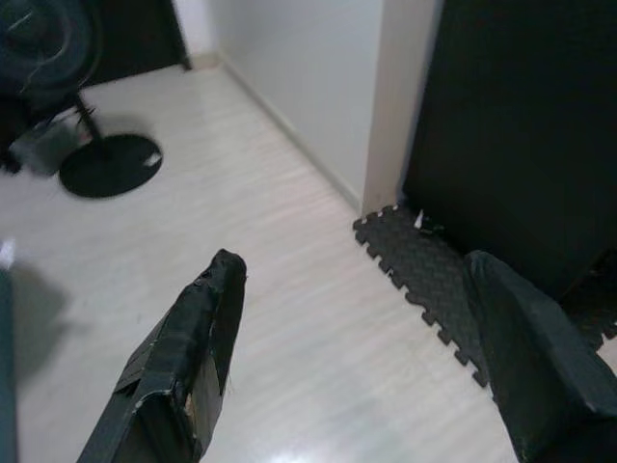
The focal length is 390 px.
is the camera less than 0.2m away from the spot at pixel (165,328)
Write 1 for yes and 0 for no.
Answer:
1
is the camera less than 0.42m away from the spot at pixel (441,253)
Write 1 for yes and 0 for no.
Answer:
0
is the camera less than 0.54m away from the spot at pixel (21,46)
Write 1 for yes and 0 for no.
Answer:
0
